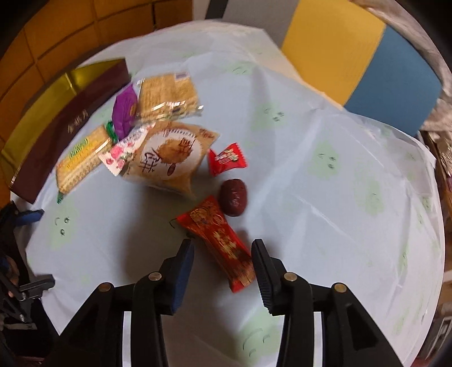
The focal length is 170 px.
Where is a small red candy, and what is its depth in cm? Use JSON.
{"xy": [226, 159], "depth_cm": 17.3}
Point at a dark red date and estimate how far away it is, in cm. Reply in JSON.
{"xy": [234, 198], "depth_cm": 14.4}
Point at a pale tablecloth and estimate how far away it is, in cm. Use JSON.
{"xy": [325, 226], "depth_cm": 15.7}
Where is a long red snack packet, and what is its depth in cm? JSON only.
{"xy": [217, 240], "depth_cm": 13.4}
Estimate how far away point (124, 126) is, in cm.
15.9
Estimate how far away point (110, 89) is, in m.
0.197
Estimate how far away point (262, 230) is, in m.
0.151
